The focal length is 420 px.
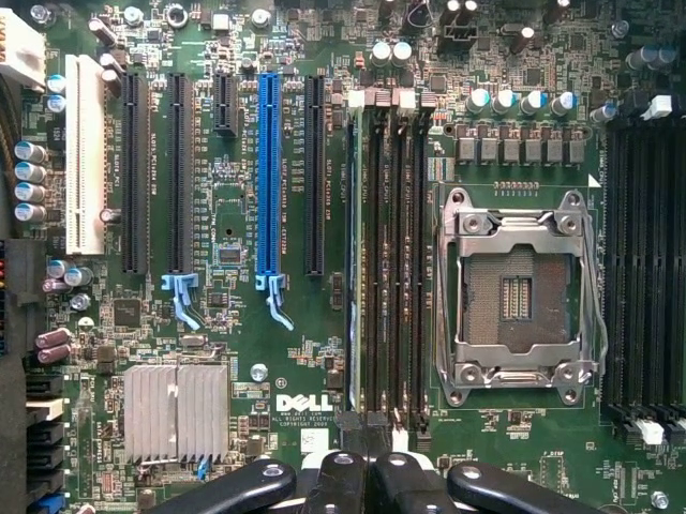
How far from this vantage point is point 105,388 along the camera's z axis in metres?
0.196

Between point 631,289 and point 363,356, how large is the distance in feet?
0.431

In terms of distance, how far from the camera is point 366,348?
19.6cm

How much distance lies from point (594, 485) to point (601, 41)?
21.6 cm

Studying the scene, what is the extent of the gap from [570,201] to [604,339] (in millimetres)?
67

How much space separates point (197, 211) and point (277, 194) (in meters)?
0.039

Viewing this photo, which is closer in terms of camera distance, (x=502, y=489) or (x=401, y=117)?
(x=502, y=489)

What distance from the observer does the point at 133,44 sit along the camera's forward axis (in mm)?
193

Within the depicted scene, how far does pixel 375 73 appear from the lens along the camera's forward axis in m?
0.197

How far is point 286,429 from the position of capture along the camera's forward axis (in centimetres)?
19.9

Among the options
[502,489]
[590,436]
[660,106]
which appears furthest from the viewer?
[590,436]

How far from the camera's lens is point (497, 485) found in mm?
83

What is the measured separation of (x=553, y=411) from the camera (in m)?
0.203

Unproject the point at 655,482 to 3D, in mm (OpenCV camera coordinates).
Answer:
(154, 109, 206)

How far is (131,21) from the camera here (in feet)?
0.629

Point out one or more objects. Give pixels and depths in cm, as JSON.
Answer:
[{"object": "ram", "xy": [355, 257], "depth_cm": 18.7}]

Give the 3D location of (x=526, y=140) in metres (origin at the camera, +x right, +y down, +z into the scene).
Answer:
(0.085, -0.056, 0.194)

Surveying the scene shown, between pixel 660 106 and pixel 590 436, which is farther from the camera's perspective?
pixel 590 436
